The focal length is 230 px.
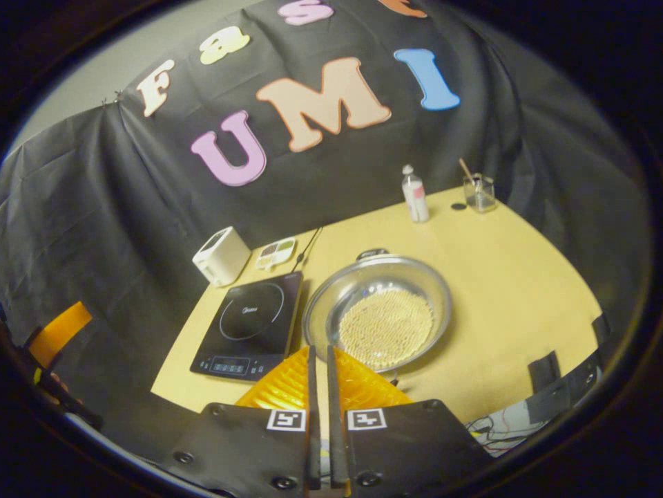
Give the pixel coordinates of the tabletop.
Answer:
(517,277)

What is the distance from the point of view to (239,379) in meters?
0.33

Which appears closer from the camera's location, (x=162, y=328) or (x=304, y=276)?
(x=304, y=276)

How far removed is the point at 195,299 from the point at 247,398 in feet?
3.93

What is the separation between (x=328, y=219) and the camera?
0.86m

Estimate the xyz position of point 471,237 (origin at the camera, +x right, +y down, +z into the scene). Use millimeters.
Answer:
(377, -37, 515)

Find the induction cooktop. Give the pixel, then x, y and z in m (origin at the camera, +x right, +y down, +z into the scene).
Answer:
(251, 323), at (-0.182, 0.194, 0.463)

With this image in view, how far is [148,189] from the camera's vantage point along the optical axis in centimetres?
79.3

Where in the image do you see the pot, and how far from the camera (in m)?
[377,312], 0.429 m

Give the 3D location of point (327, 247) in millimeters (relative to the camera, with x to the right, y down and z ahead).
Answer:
(-15, -4, 740)

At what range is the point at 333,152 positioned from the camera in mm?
708

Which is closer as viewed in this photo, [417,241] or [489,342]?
[489,342]

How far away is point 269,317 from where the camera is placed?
1.516 feet

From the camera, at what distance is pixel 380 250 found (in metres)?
0.59

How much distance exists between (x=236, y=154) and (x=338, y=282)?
0.64 metres

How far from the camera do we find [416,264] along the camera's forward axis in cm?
42.0

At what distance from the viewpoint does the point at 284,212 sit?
2.772 ft

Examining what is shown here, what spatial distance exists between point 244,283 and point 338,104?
78.1 cm

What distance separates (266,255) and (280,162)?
0.40 metres

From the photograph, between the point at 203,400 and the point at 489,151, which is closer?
the point at 203,400
